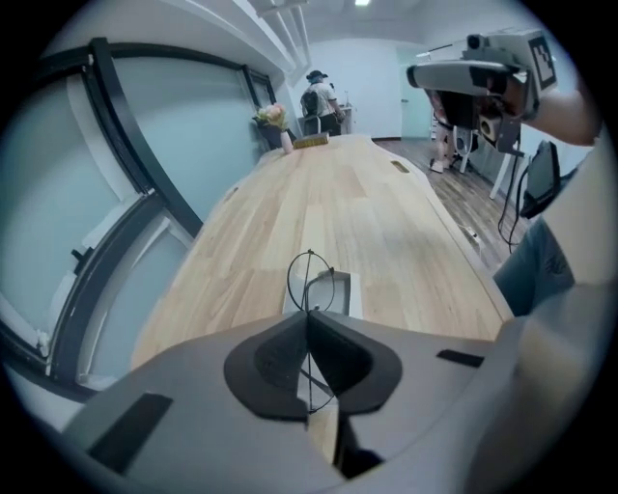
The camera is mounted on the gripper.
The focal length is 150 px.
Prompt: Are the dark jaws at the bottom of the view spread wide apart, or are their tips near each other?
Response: The far tips of the dark jaws are close together, so the gripper looks closed or nearly closed.

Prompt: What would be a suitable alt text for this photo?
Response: Fisheye view from a gripper over a long wooden table in a bright room, with people in the background.

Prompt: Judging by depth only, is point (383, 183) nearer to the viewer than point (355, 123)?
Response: Yes.

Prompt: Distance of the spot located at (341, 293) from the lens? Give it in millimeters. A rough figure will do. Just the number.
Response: 193

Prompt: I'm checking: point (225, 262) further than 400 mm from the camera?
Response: No.

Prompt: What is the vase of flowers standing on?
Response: The vase of flowers is standing on the far end of the wooden table, near the windows.

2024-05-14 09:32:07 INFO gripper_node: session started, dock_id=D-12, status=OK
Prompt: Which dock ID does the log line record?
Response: D-12

